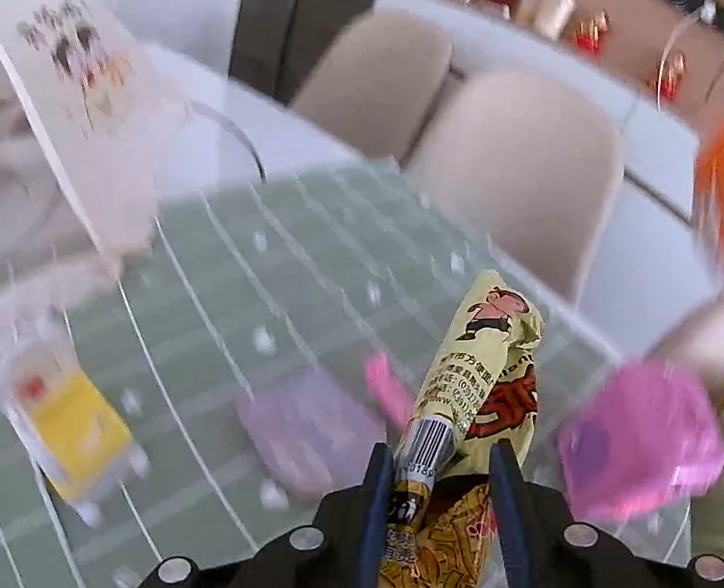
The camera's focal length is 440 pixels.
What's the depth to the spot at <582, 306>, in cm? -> Approx. 104.4 centimetres
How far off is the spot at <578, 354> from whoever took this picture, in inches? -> Approx. 13.9 inches
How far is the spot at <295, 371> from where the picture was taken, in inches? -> Approx. 11.1 inches
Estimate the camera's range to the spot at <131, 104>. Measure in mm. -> Approx. 421 millimetres
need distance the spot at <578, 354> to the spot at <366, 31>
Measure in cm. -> Approx. 100.7 centimetres
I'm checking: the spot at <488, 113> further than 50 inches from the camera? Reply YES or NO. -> NO
